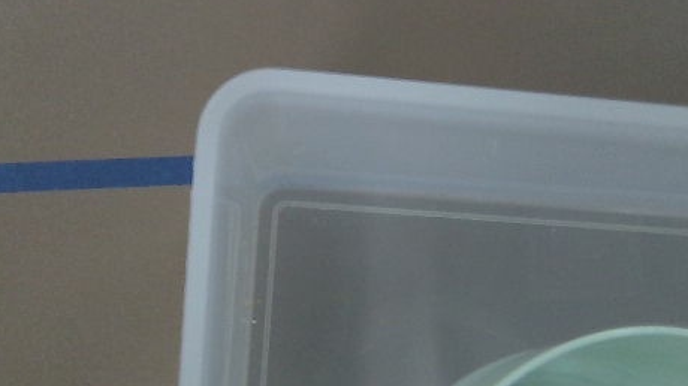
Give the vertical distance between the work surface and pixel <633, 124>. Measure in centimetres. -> 9.7
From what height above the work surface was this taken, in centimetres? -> 23.7
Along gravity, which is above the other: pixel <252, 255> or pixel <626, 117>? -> pixel <626, 117>
